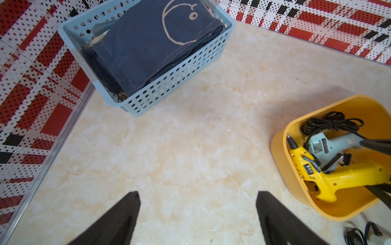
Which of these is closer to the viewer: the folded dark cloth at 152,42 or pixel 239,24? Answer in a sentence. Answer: Between the folded dark cloth at 152,42 and pixel 239,24, the one that comes first in depth is the folded dark cloth at 152,42.
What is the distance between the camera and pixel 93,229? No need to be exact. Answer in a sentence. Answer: Pixel 93,229 lies at roughly 6 cm from the camera.
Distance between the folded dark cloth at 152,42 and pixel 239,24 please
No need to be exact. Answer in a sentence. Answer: The folded dark cloth at 152,42 and pixel 239,24 are 28 cm apart.
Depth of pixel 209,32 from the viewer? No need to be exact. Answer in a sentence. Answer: The camera is separated from pixel 209,32 by 27 cm.
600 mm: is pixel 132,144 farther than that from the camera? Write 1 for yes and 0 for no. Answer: 0
